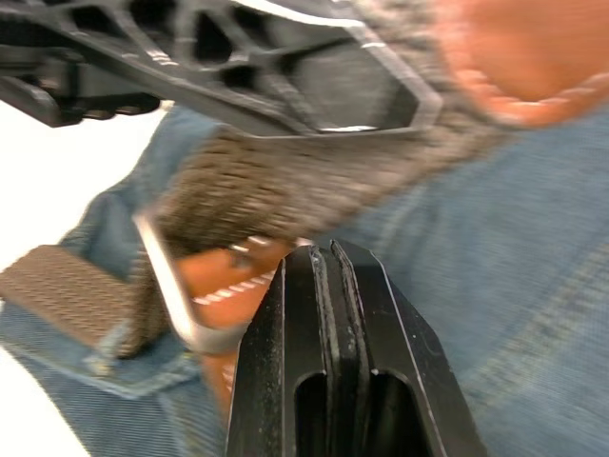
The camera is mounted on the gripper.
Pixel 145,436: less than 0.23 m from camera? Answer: Yes.
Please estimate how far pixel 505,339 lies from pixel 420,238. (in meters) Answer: It comes to 0.050 m.
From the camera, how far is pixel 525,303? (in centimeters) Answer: 13.2 cm or so.
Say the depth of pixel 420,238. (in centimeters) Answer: Close to 15.9 cm.
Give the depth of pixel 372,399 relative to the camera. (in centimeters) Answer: Roughly 5.9 cm from the viewpoint.
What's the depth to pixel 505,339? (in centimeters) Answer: The depth is 12.8 cm.
